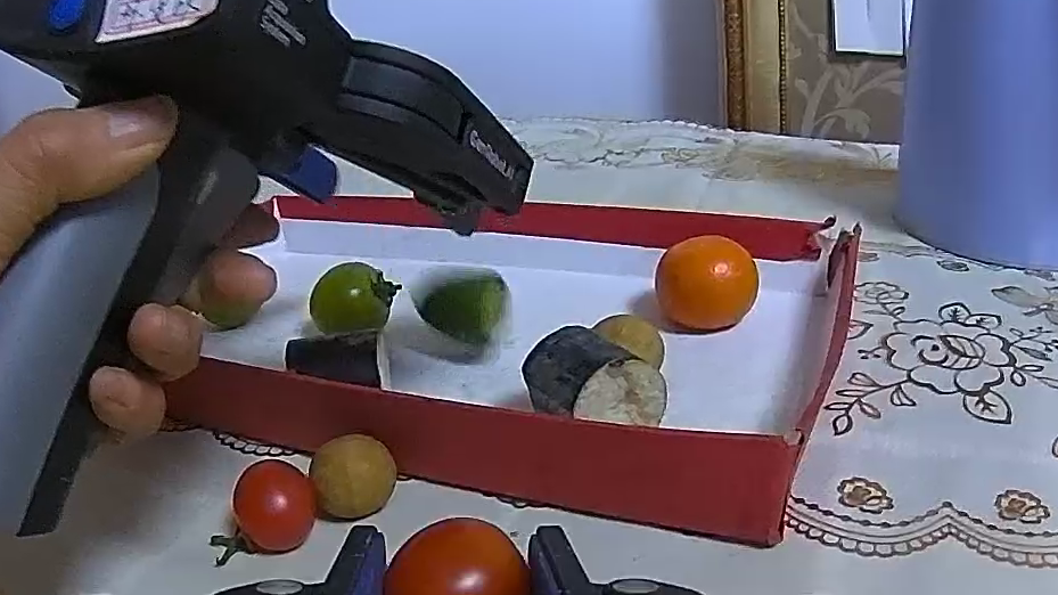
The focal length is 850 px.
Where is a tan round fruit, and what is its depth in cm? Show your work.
Position in the image: (354, 477)
Edges: (314, 486), (395, 467)
Size in the image = sqrt((395 - 314)^2 + (486 - 467)^2) = 83 px
Actual size ≈ 2.5 cm
Distance from the camera = focal length * actual size / size in the image = 850 * 2.5 / 83 = 25.6 cm
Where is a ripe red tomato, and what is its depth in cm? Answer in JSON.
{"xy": [457, 585], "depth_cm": 12.3}
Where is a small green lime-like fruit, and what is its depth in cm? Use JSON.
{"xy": [466, 306], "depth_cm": 33.6}
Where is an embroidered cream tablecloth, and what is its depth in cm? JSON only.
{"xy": [1035, 554], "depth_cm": 19.6}
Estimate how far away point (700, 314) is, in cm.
33.6
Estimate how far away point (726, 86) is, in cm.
92.7
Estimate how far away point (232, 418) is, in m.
0.299
